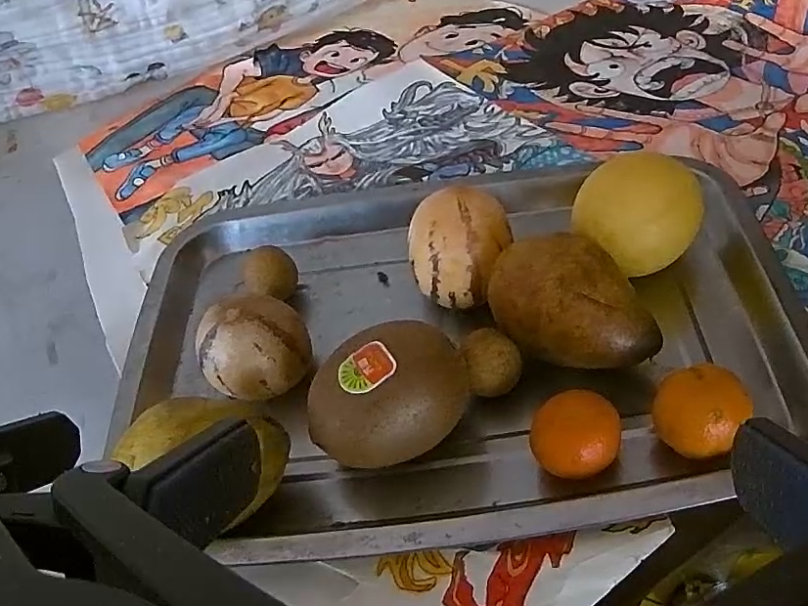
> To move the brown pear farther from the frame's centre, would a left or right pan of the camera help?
left
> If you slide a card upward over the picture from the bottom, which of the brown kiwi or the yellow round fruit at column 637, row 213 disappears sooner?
the brown kiwi
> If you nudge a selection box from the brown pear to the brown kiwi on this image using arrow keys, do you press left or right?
left
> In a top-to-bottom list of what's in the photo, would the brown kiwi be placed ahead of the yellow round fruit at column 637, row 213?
no
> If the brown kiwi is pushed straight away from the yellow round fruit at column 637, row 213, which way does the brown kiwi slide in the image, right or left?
left
